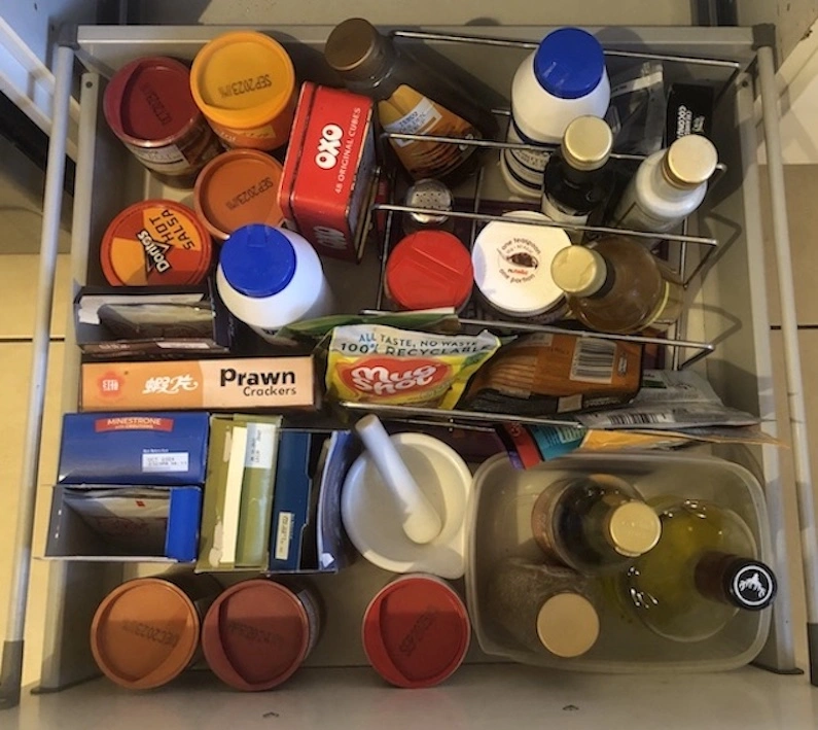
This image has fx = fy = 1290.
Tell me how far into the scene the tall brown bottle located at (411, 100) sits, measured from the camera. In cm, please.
Around 83.1 cm.
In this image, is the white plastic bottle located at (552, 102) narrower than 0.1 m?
Yes.
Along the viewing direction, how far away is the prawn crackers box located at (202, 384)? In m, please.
Around 0.806 m.
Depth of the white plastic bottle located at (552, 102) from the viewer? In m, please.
Around 0.783 m.
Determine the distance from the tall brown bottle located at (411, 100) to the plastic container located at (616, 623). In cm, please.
Around 36.1 cm.
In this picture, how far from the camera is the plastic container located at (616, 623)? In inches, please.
Around 32.8 in.
